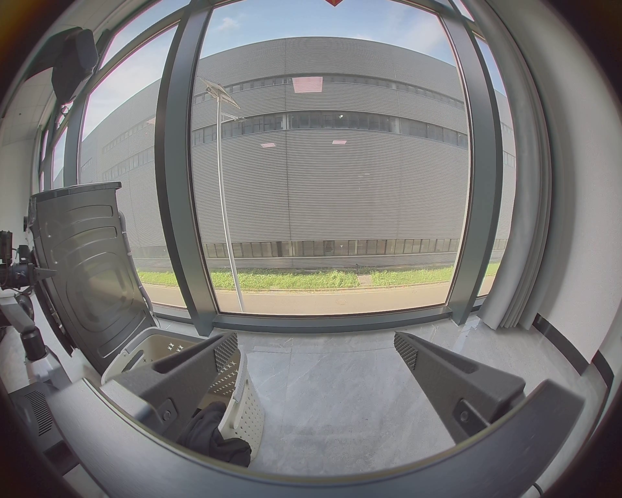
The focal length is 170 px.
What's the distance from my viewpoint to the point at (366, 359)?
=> 65.2cm
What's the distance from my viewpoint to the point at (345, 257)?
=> 77.9cm
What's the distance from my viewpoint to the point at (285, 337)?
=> 80.0cm
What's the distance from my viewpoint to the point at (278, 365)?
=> 63.5cm
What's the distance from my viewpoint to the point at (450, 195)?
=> 68.1cm
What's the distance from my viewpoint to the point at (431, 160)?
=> 63.1cm
